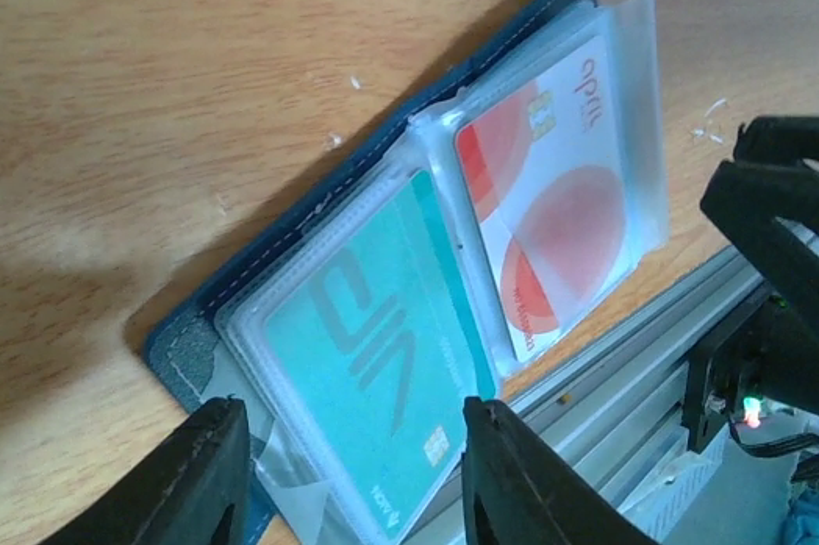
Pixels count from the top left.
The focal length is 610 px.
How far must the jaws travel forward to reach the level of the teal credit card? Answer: 4.2cm
